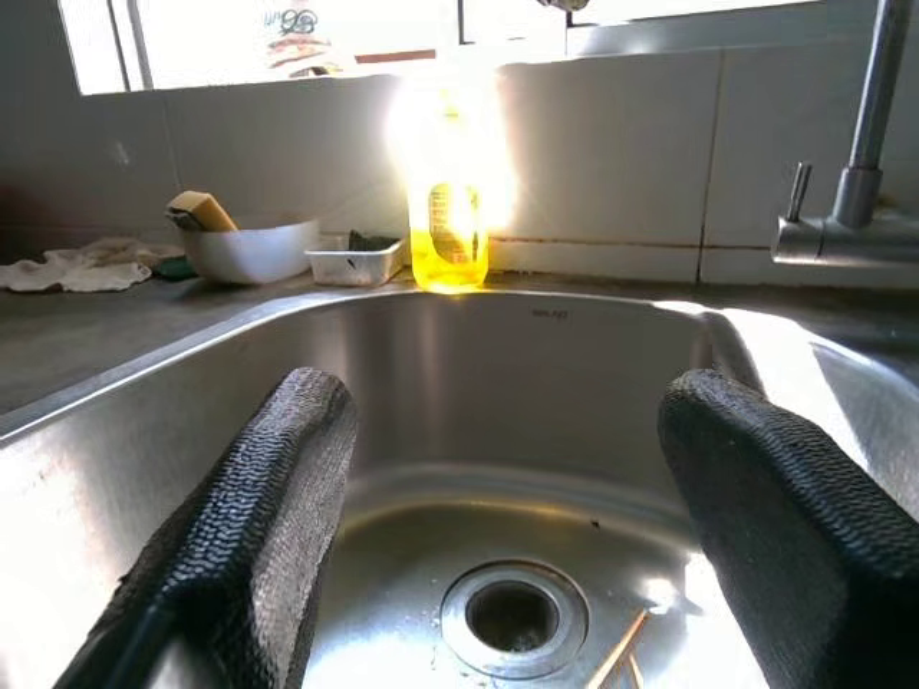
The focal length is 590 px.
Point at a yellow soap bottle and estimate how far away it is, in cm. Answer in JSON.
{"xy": [448, 217], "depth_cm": 48.3}
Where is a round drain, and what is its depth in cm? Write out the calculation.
Location: (513, 615)
Opposite edges: (441, 620), (586, 620)
Apparent span = 586 - 441 = 145 px
Actual span ≈ 10.5 cm
Depth = focal length × actual span / apparent span = 590 × 10.5 / 145 = 42.7 cm
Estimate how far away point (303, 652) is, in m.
0.07
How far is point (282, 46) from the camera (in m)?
0.82
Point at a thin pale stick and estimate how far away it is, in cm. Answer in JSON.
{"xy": [622, 653], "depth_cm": 39.1}
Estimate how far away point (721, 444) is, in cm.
8.3
